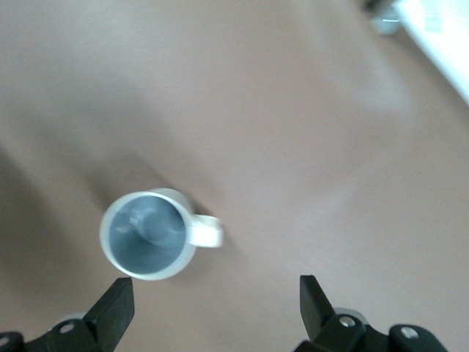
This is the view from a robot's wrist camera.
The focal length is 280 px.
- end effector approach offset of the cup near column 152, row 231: 0.175 m
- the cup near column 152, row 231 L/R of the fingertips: left
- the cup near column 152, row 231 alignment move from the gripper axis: left by 0.088 m, down by 0.025 m
